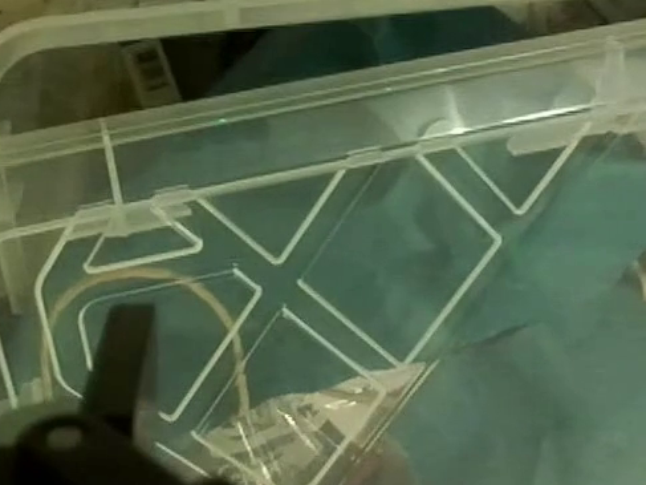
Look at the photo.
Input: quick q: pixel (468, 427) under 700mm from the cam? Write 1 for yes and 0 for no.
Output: 1
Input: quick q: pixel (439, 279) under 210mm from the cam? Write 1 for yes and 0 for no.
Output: 0
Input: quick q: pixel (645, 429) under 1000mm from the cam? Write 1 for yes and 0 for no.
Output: 1
